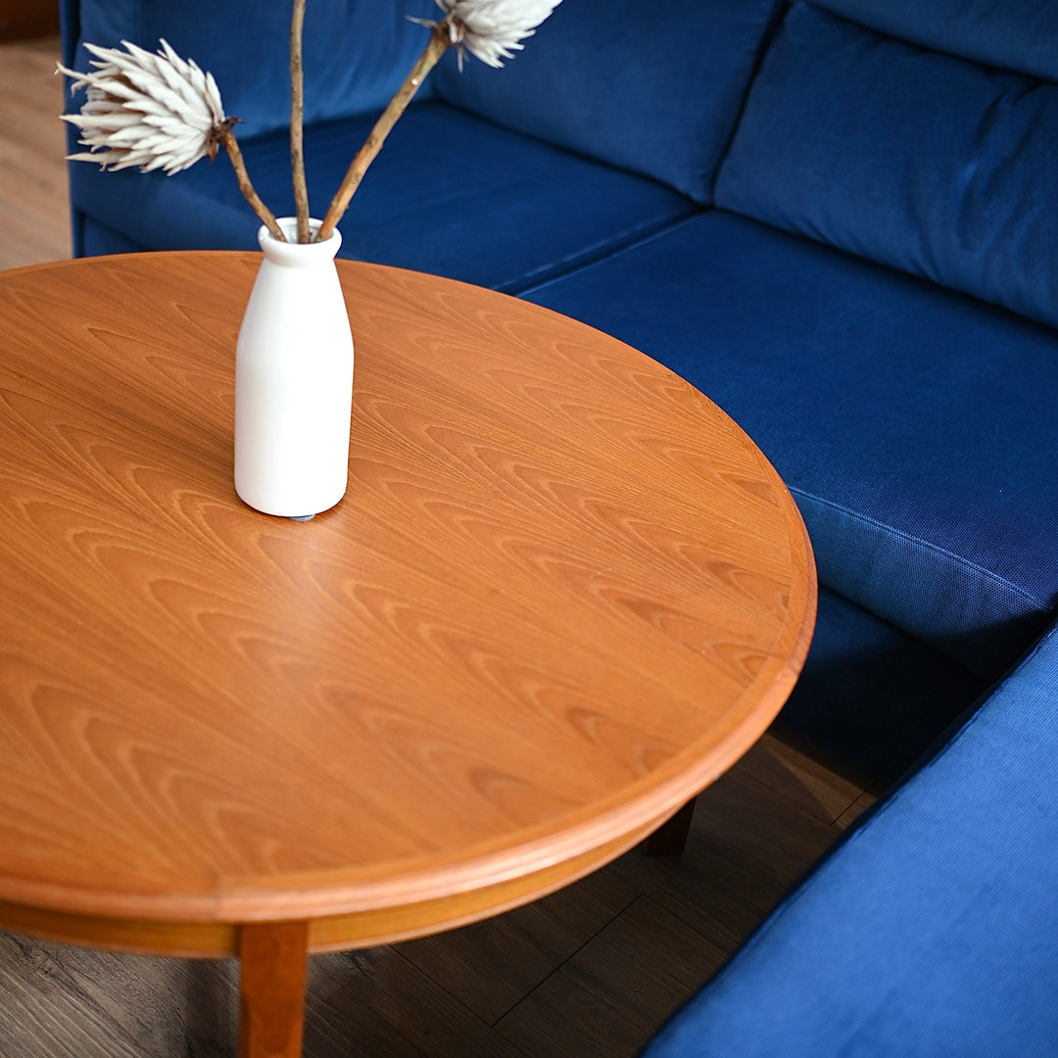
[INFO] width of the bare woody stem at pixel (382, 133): 0.9 cm.
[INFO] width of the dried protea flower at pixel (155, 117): 7.2 cm.
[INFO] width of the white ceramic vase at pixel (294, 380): 7.0 cm.
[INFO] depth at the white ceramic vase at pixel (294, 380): 108.3 cm.
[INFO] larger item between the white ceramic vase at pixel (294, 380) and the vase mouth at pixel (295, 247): The white ceramic vase.
